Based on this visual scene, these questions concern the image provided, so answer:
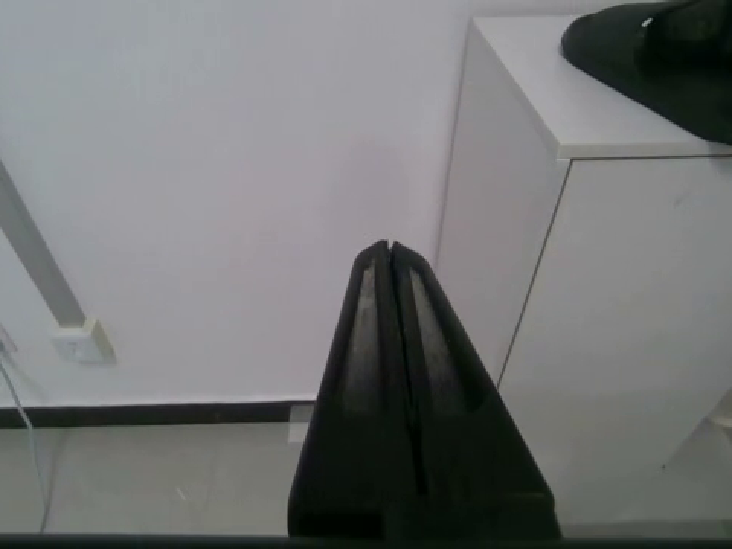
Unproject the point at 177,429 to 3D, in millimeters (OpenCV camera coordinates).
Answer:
(-323, 264, 833)

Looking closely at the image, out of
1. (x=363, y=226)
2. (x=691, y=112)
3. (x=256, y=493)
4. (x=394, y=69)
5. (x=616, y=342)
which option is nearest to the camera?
(x=691, y=112)

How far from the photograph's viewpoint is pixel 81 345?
0.67 metres

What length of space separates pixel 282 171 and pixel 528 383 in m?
0.32

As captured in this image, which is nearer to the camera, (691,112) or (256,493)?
(691,112)

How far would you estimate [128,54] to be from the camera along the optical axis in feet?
1.46

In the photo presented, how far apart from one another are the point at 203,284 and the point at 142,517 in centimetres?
39.7

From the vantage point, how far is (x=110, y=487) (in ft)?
2.51

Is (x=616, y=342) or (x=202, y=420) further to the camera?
(x=202, y=420)

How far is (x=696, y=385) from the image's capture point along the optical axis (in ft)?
1.41

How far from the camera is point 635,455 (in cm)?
51.6

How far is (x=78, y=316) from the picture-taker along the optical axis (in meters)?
0.66

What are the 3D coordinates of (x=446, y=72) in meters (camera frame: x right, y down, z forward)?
(0.075, -0.191, 0.474)

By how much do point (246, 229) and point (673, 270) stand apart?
1.403 ft

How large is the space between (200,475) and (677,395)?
2.219 ft

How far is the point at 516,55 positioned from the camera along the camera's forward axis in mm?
357

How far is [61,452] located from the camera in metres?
0.80

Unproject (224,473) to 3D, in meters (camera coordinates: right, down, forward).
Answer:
(-0.229, 0.321, 0.789)

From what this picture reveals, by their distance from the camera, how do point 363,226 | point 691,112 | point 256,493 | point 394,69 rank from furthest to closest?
point 256,493 → point 363,226 → point 394,69 → point 691,112

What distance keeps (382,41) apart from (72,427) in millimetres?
794

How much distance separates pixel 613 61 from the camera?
31.0 cm

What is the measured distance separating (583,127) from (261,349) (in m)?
0.57

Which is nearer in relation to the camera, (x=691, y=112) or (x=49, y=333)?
(x=691, y=112)
